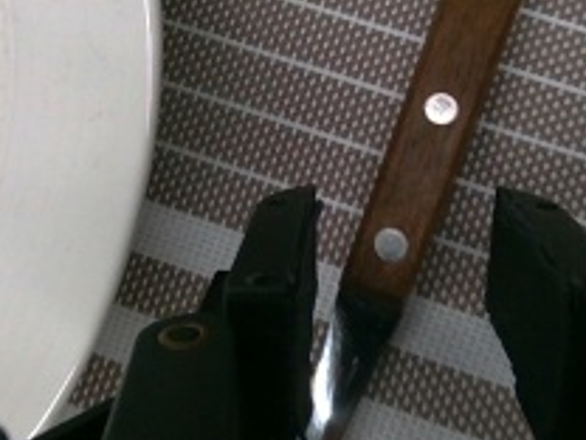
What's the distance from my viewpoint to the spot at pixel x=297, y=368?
approx. 0.074 m
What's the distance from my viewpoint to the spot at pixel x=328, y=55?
approx. 0.131 m
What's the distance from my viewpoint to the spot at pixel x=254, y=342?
approx. 0.072 m
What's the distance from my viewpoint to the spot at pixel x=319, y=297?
approx. 0.129 m
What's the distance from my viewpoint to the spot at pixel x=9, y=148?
approx. 0.114 m
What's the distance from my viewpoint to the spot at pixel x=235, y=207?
approx. 0.133 m
